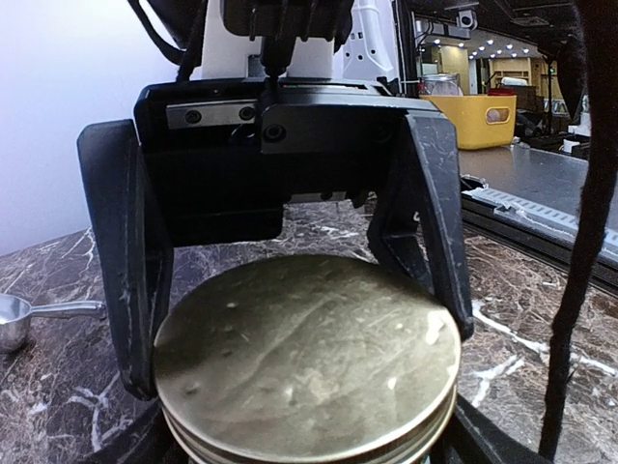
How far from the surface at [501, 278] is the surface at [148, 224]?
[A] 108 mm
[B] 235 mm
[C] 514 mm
B
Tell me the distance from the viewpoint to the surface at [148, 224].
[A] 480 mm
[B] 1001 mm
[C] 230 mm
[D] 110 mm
D
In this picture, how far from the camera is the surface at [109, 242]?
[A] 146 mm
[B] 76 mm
B
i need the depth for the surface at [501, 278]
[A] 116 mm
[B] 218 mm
B
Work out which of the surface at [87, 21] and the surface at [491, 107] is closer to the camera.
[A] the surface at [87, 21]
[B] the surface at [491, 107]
A
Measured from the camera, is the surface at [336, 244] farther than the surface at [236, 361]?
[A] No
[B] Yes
B
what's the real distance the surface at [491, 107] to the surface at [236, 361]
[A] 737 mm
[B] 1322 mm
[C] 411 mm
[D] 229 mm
A
